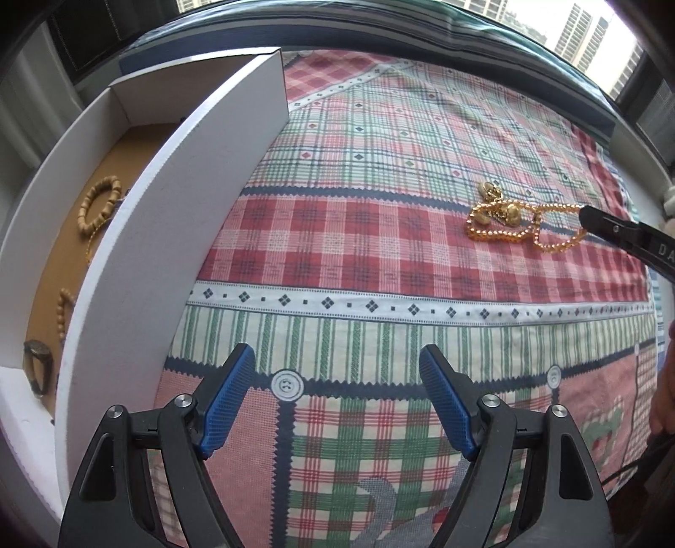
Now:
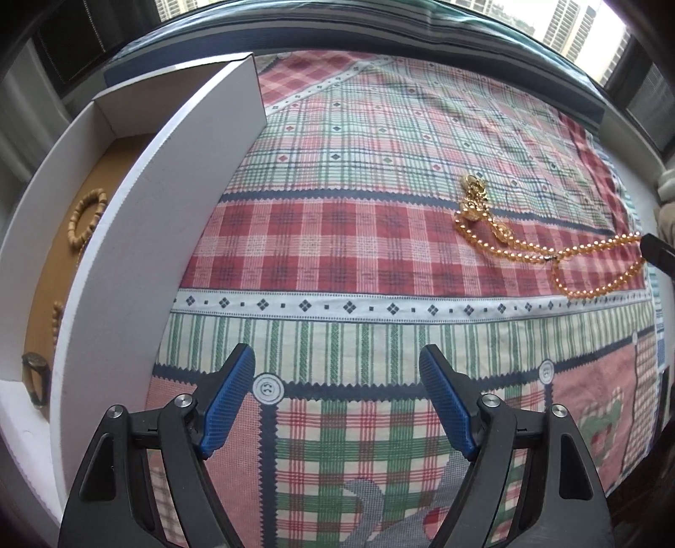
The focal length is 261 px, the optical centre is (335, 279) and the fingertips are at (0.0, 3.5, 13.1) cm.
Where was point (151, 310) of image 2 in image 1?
[167, 302]
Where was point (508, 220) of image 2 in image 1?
[523, 228]
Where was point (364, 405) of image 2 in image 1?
[382, 403]
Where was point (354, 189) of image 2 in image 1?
[377, 189]
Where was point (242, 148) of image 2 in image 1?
[265, 143]
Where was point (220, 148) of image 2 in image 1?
[245, 141]
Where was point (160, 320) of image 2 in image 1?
[175, 312]
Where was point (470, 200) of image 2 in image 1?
[487, 207]
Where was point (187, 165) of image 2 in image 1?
[213, 155]
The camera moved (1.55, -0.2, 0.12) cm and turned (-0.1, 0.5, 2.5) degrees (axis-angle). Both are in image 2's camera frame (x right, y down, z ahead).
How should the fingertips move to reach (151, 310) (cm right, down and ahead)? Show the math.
Same point in image 1: (167, 302)
Lens distortion: too large to triangulate
Depth by eye: about 16.0 cm
Right of the camera: about -13.9 cm
Down from the camera: about 2.4 cm
Offset = (right, down, depth) - fingertips = (-13.9, 2.4, 16.0) - (0.0, 3.5, 13.1) = (-13.9, -1.1, 2.9) cm
Between the fingers? no
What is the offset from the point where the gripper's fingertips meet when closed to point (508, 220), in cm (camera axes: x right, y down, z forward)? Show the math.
Same point in image 1: (523, 228)
Lens distortion: too large to triangulate
Depth by eye: about 21.8 cm
Right of the camera: about 17.7 cm
Down from the camera: about -6.0 cm
Offset = (right, down, depth) - fingertips = (17.7, -6.0, 21.8) - (0.0, 3.5, 13.1) = (17.7, -9.5, 8.7) cm
Between the fingers? no
